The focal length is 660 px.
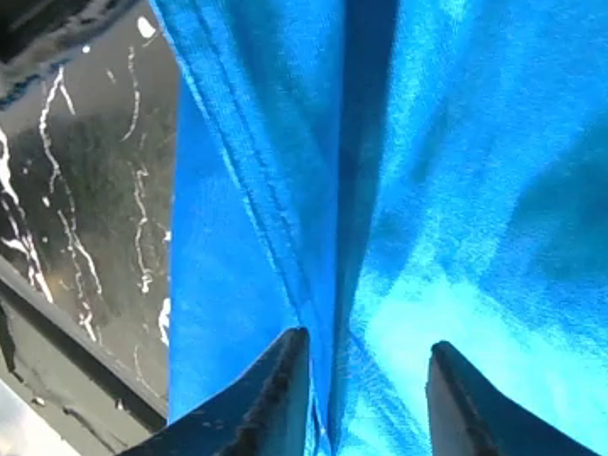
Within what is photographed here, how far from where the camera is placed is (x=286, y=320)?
0.209 metres

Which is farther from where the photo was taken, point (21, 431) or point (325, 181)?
point (21, 431)

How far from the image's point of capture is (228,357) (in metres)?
0.237

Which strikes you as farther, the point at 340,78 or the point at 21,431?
the point at 21,431

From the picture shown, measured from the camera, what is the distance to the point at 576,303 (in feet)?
0.458

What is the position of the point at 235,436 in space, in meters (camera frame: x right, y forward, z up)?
(-0.009, 0.089, -0.028)

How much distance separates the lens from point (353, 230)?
0.175 metres

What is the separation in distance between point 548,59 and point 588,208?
31 mm

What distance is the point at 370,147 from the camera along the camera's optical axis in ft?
0.516

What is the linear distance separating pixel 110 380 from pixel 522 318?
0.270 meters

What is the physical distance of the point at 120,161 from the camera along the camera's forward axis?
0.239 meters

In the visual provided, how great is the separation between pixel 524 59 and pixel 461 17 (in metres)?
0.015

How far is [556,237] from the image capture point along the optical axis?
0.135 m

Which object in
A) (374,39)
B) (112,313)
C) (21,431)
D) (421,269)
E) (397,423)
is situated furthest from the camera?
(21,431)

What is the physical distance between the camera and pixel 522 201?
0.137 m

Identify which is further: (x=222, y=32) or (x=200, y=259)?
(x=200, y=259)

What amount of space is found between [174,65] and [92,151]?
72mm

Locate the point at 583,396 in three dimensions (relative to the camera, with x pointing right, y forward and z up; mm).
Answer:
(67, 150, -40)

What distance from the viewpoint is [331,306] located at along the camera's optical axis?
0.194 meters

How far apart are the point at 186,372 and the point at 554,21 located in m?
0.191

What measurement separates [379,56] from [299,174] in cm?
3.6

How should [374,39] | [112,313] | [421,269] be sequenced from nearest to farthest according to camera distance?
[374,39], [421,269], [112,313]

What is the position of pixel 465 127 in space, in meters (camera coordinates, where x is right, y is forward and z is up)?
(0.034, 0.138, 0.021)
